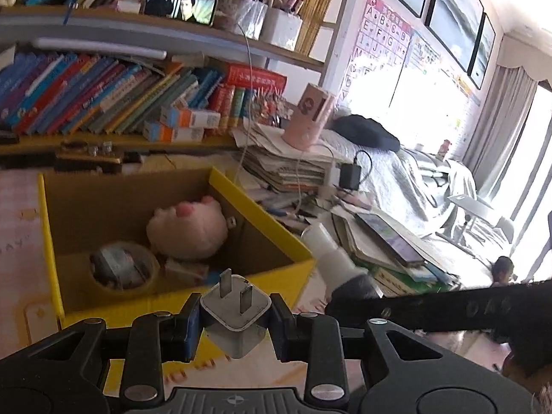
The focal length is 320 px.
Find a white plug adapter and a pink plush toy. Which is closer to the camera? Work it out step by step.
White plug adapter: pixel (236, 317), depth ≈ 12.3 cm
Pink plush toy: pixel (188, 230), depth ≈ 36.5 cm
Comparison: 12.3 < 36.5
Closer: white plug adapter
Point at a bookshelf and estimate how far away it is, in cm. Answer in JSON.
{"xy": [118, 100], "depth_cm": 66.6}
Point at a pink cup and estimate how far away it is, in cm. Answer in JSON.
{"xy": [309, 119], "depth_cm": 72.4}
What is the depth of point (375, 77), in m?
1.368
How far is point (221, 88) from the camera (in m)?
0.793
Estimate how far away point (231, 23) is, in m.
0.604
